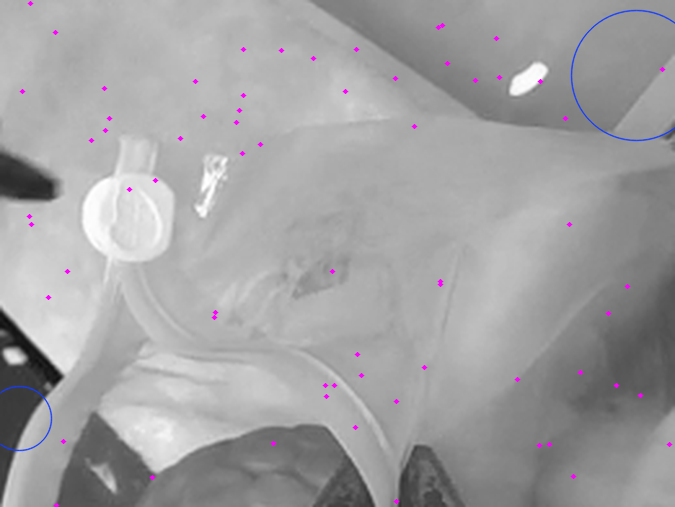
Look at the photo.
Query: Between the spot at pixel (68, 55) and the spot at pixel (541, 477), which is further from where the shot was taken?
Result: The spot at pixel (68, 55).
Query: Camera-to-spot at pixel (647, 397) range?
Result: 25.1 centimetres.
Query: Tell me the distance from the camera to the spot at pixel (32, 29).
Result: 46.7 centimetres.
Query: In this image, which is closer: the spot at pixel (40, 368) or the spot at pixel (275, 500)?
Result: The spot at pixel (275, 500).
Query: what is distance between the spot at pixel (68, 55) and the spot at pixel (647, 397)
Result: 29.4 centimetres.
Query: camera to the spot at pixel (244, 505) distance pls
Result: 23.5 centimetres.
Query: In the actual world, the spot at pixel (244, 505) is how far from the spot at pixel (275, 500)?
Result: 0.7 centimetres.
